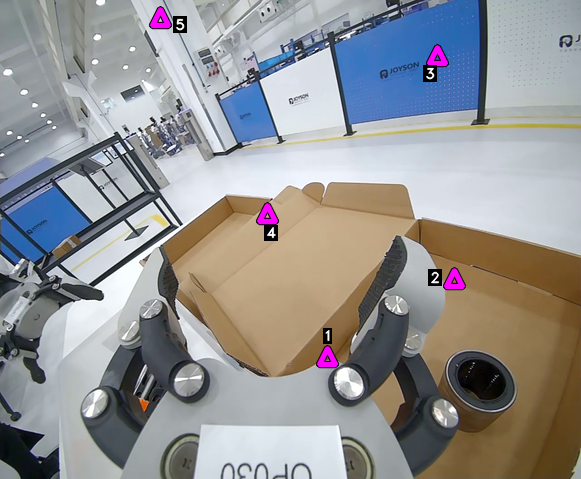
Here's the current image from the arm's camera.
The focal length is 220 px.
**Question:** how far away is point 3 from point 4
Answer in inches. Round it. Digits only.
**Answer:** 99

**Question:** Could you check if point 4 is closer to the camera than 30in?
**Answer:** Yep.

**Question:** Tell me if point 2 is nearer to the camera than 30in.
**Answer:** Yep.

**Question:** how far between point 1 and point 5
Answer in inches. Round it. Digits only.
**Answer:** 209

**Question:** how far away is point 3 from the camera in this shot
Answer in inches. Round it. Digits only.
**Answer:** 71

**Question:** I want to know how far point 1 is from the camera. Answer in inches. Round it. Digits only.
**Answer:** 11

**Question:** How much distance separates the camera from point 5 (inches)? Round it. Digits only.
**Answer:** 135

